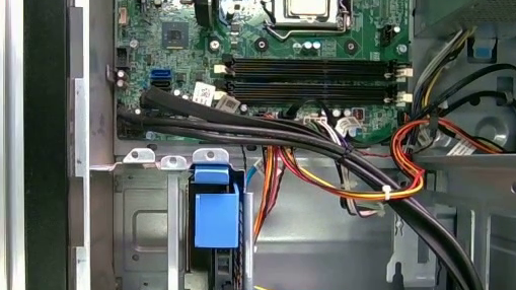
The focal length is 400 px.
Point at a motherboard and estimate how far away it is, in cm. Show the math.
Position in the image: (242, 19)
Edges: (115, 30), (408, 34)
Apparent span = sqrt((408 - 115)^2 + (34 - 30)^2) = 293 px
Real span ≈ 24.4 cm
Distance from the camera = focal length * real span / apparent span = 400 * 24.4 / 293 = 33.3 cm
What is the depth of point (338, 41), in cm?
33.3
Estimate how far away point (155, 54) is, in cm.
32.9
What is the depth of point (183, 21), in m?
0.33
